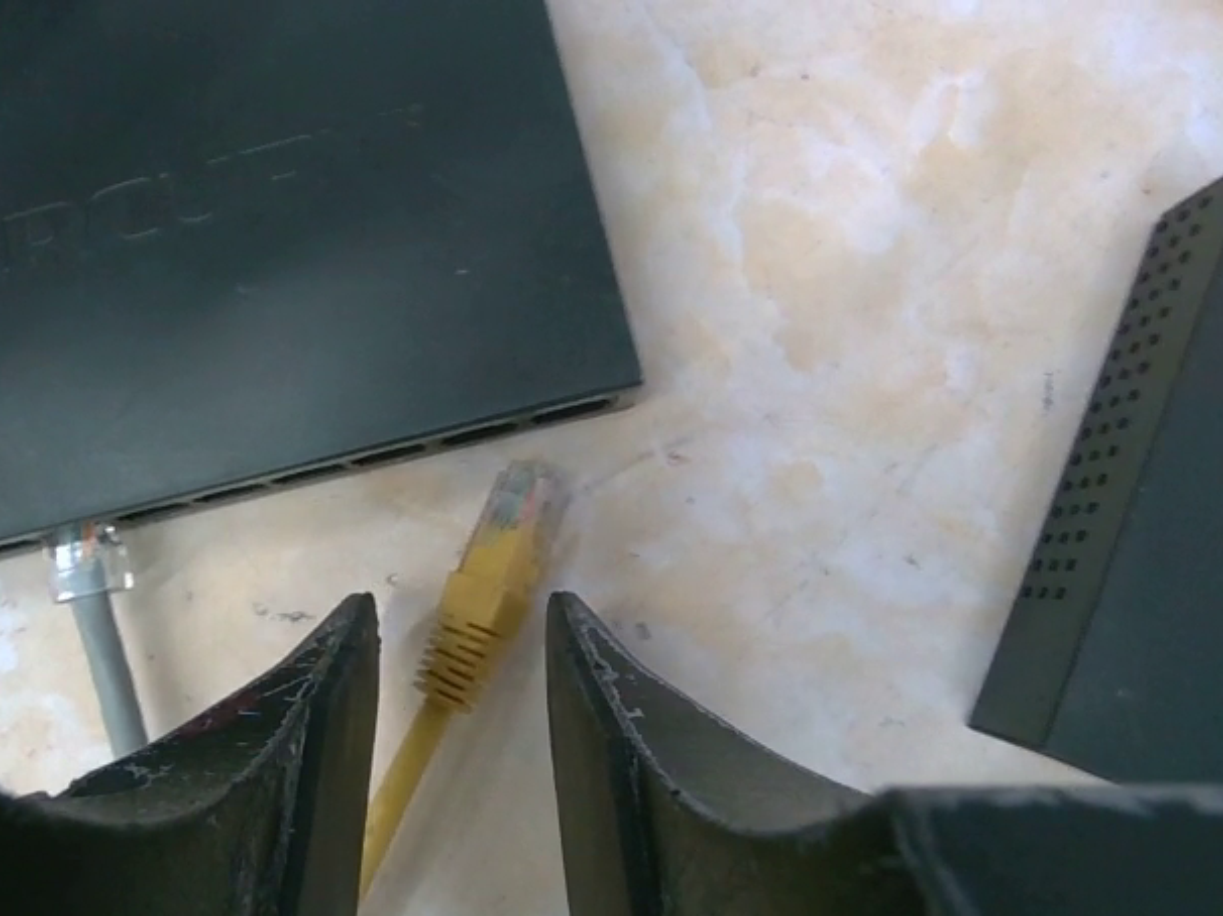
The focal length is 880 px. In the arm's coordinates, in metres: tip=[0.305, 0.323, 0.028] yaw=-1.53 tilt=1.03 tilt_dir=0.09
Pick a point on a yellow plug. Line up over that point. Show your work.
Yellow plug: at (489, 586)
Going straight down, the gripper lands at: (464, 610)
Offset right in the picture ≈ 0.004 m
Offset up in the picture ≈ 0.005 m
Picture right, in the arm's axes = (cos(yaw), sin(yaw)) = (cos(-1.53), sin(-1.53)) = (0.041, -0.999)
Picture up, in the arm's axes = (-sin(yaw), cos(yaw)) = (0.999, 0.041)
Move = offset right × picture right + offset up × picture up = 0.004 × (0.041, -0.999) + 0.005 × (0.999, 0.041) = (0.005, -0.004) m
Goal = tip + move = (0.305, 0.323) + (0.005, -0.004) = (0.310, 0.319) m
Length of the move = √(0.005² + (-0.004)²) = 0.006 m
Lined up before the move (within 0.02 m)? 0.006 < 0.02, so yes
